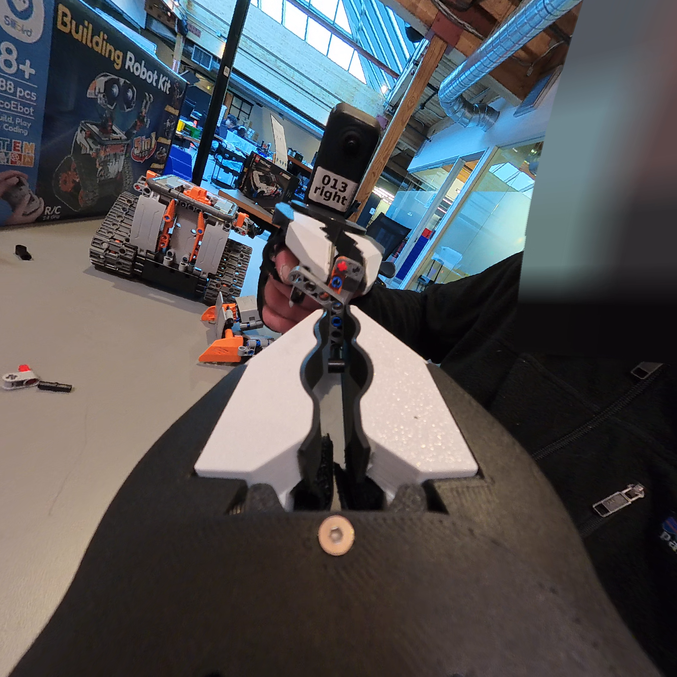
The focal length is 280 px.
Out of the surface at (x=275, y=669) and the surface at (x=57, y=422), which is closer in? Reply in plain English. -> Of the surface at (x=275, y=669) and the surface at (x=57, y=422), the camera is closer to the surface at (x=275, y=669).
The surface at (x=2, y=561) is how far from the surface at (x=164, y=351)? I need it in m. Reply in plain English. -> Going straight from the surface at (x=164, y=351) to the surface at (x=2, y=561) covers 0.167 m.
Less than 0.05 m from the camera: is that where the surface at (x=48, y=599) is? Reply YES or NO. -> NO
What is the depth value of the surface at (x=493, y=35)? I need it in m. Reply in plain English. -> From the viewpoint of this photo, the surface at (x=493, y=35) is 2.515 m away.
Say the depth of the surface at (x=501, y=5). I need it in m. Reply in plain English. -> The camera is separated from the surface at (x=501, y=5) by 3.031 m.
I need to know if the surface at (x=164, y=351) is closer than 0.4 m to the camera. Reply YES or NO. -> YES
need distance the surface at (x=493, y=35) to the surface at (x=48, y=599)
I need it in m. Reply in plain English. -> Taking depth into account, the surface at (x=493, y=35) and the surface at (x=48, y=599) are 3.973 m apart.
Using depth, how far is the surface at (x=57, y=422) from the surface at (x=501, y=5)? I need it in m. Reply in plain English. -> As the crow flies, the surface at (x=57, y=422) to the surface at (x=501, y=5) is 4.981 m.
